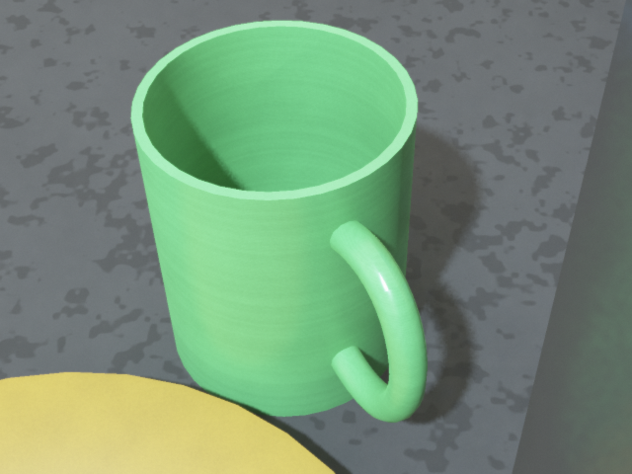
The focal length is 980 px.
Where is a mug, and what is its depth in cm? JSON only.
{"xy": [286, 250], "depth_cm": 25.4}
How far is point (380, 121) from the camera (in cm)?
29.8
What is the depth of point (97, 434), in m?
0.292
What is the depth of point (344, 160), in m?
0.324
